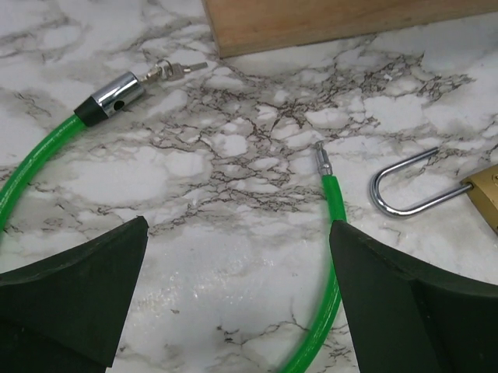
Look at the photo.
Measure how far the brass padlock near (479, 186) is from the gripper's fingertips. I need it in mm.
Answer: about 219 mm
